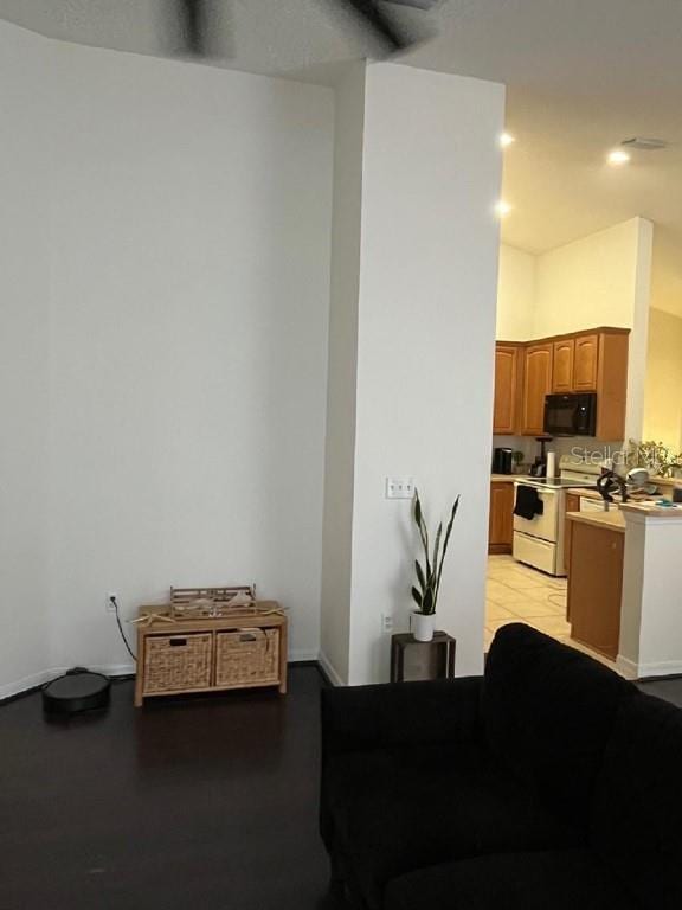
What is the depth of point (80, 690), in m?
3.264
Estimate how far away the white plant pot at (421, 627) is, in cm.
325.2
